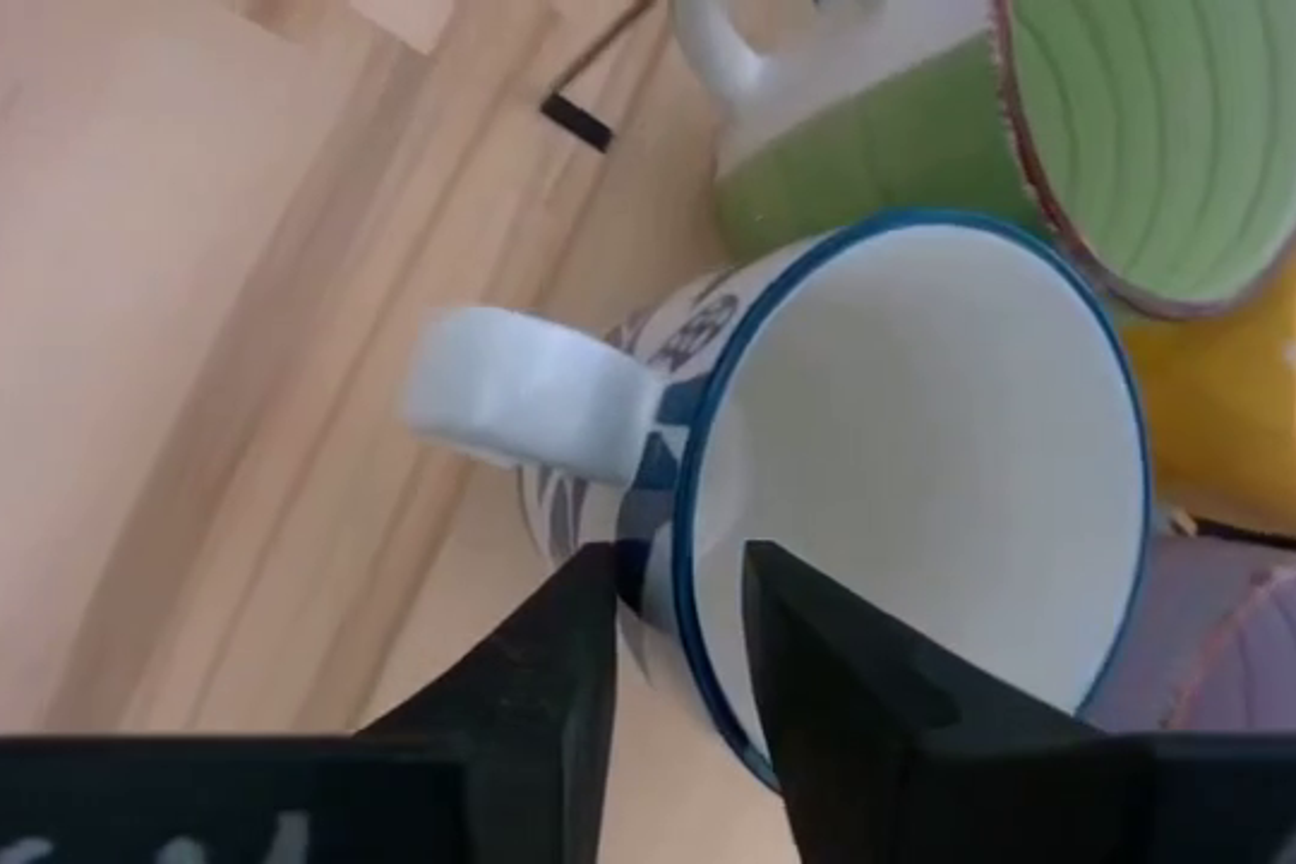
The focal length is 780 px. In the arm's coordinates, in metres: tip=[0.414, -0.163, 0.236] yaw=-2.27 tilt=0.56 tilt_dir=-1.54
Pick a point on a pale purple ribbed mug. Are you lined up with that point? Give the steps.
Pale purple ribbed mug: pixel (1256, 632)
Going straight down, the gripper lands at: (398, 483)
Error right in the image ≈ 0.119 m
Error up in the image ≈ -0.019 m
Image right, in the arm's axes = (cos(yaw), sin(yaw)) = (cos(-2.27), sin(-2.27)) = (-0.644, -0.765)
Image up, in the arm's axes = (-sin(yaw), cos(yaw)) = (0.765, -0.644)
Move = error right * image right + error up * image up = 0.119 * (-0.644, -0.765) + (-0.019) * (0.765, -0.644) = (-0.091, -0.079) m
New position = tip + move = (0.414, -0.163) + (-0.091, -0.079) = (0.323, -0.242) m
Distance to move = sqrt((-0.091)^2 + (-0.079)^2) = 0.121 m
Lined up (within 0.02 m)? 0.121 >= 0.02, so no
